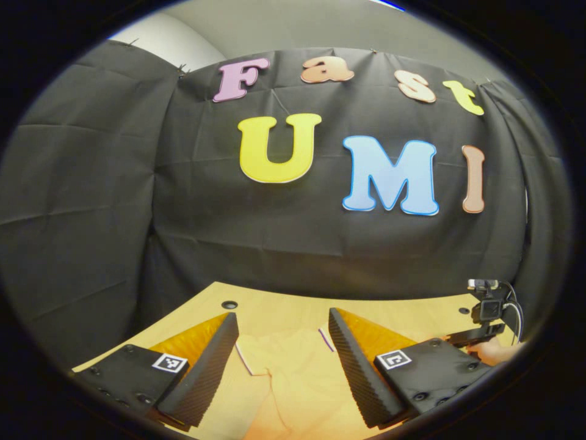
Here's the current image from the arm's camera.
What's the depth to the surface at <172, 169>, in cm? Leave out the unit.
84

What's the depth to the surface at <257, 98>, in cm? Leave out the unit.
77

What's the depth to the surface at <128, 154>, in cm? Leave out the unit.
71

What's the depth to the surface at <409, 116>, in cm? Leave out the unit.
62

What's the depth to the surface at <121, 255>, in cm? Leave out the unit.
67

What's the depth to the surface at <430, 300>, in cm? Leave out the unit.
58

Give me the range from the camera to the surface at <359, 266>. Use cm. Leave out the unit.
68

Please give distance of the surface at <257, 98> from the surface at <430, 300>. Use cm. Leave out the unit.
127

